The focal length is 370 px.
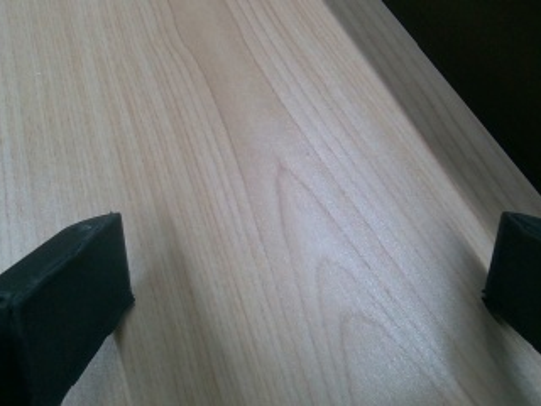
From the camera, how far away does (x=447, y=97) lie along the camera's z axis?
0.123 metres

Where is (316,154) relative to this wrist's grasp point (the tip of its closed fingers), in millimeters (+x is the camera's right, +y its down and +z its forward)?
(4, -21, 2)

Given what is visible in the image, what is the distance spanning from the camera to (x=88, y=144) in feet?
0.390

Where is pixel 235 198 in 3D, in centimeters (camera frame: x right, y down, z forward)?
(-1.0, -0.1, 10.9)

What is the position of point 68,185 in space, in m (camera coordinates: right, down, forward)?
(-0.061, -0.005, 0.112)

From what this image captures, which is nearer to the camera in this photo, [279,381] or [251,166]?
[279,381]

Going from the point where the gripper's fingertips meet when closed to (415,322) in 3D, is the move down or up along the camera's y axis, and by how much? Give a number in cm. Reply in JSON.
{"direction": "down", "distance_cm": 2.3}

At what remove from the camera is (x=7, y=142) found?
0.120m

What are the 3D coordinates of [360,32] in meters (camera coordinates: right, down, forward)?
(0.034, -0.064, 0.138)

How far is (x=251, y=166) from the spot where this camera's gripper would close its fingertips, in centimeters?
2.4

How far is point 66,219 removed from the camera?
0.353 feet

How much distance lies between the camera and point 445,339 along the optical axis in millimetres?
89

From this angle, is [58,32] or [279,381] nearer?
[279,381]

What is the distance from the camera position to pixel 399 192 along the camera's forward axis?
108 mm

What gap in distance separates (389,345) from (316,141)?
0.063 metres

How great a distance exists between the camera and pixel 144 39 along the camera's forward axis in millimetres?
140

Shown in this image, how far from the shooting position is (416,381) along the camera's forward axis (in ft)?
0.280

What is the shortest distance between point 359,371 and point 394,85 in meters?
0.092

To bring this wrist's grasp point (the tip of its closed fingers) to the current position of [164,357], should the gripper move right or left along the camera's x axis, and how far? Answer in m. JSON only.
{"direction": "left", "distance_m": 0.037}

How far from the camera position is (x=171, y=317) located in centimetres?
9.5

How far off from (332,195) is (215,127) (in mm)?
44

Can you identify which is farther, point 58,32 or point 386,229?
point 58,32

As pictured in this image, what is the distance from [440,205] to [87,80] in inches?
4.93

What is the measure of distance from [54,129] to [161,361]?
8.3 cm

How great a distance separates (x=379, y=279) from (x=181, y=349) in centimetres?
5.3
